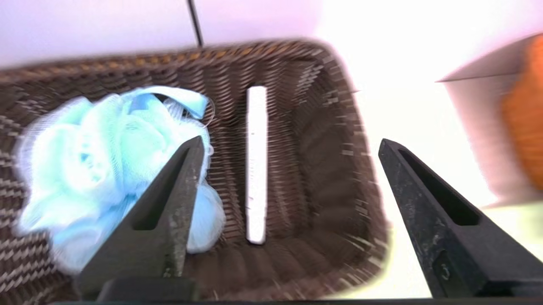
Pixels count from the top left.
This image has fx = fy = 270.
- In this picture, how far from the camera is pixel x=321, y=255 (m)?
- 0.221 meters.
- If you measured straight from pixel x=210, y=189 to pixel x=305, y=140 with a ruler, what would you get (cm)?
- 11.4 centimeters.
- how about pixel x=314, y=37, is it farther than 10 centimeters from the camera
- Yep.
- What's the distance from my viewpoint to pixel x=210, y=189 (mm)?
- 223 millimeters.
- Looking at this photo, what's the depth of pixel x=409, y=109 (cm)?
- 35.1 centimeters.
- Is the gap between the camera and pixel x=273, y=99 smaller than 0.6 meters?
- Yep.
